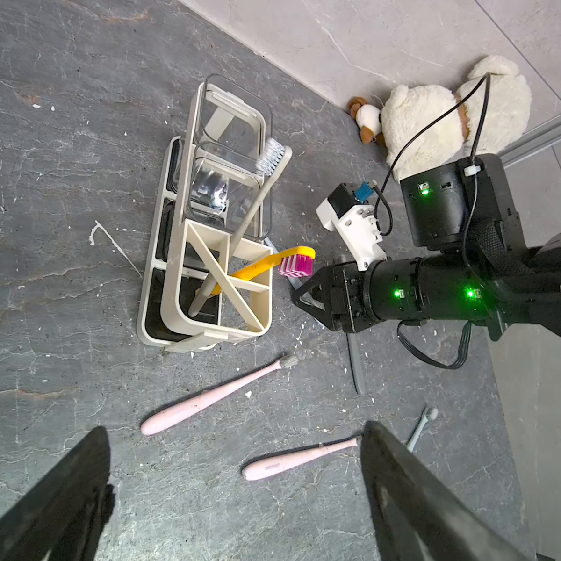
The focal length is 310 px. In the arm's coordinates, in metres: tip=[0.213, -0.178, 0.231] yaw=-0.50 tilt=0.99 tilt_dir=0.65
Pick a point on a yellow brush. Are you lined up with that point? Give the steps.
Yellow brush: pixel (255, 267)
Going straight down, the gripper lands at: (103, 423)
Gap right in the picture ≈ 0.071 m
Gap up in the picture ≈ 0.104 m
Picture right, in the arm's axes = (cos(yaw), sin(yaw)) = (cos(-0.50), sin(-0.50)) = (0.878, -0.479)
Picture up, in the arm's axes = (-sin(yaw), cos(yaw)) = (0.479, 0.878)
Move = gap right × picture right + gap up × picture up = 0.071 × (0.878, -0.479) + 0.104 × (0.479, 0.878) = (0.112, 0.057) m
Target = tip + move = (0.213, -0.178) + (0.112, 0.057) = (0.325, -0.121) m
Distance to move = √(0.112² + 0.057²) = 0.126 m
Lined up (within 0.02 m)? 0.126 ≥ 0.02, so no
